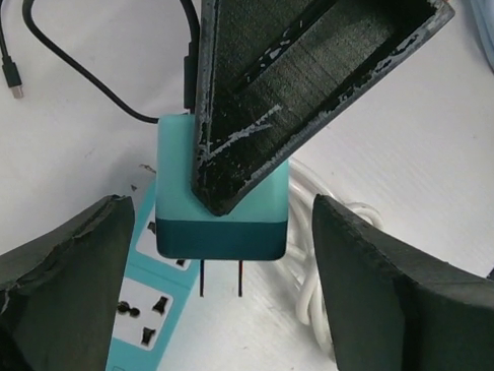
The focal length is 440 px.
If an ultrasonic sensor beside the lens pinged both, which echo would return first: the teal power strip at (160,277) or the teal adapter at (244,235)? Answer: the teal adapter
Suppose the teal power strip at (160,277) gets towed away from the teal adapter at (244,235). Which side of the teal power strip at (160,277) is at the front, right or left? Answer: left
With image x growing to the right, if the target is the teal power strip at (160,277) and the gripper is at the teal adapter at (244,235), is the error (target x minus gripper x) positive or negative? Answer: negative
